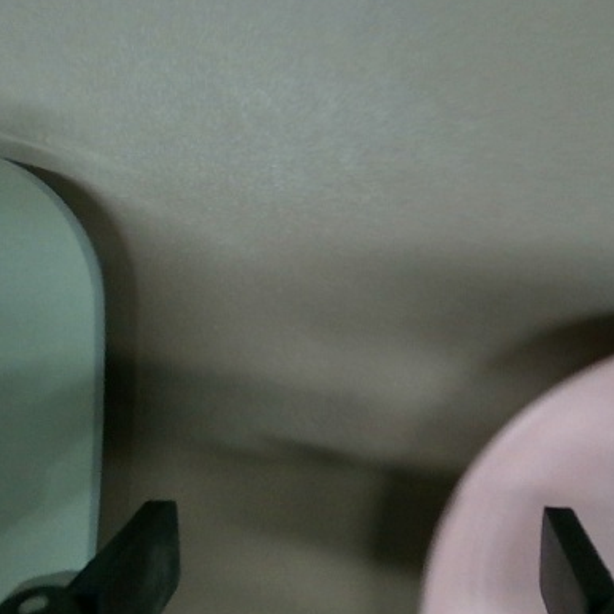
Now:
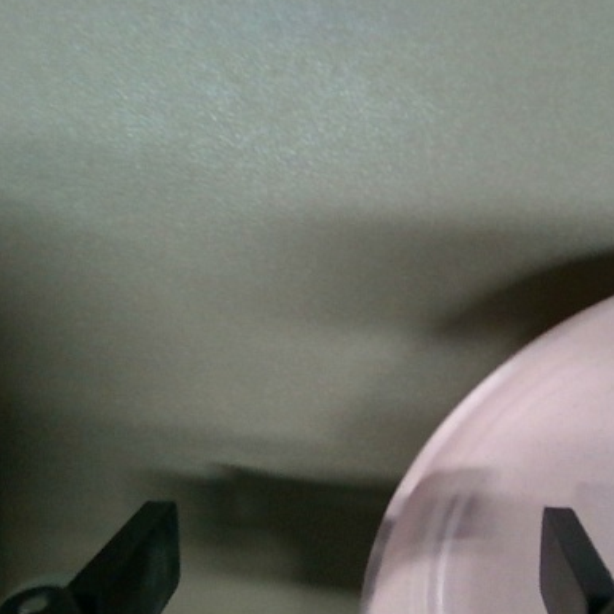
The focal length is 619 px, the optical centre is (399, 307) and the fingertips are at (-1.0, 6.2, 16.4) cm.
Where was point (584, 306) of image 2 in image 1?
[610, 352]
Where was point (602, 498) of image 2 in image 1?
out of view
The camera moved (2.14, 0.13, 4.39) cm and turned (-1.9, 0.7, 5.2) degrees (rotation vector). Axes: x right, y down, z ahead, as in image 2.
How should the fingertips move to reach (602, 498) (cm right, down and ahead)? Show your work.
In image 1: out of view, so can't triangulate
Depth ≈ 16.5 cm
Right of the camera = (x - centre x) × depth / focal length = (602 - 399) × 16.5 / 619 = 5.4 cm
Down from the camera = (y - centre y) × depth / focal length = (498 - 307) × 16.5 / 619 = 5.1 cm
From the fingertips = (right, down, depth) - fingertips = (5.4, 5.1, 16.5) - (-1.0, 6.2, 16.4) = (6.4, -1.1, 0.1) cm
Between the fingers? no
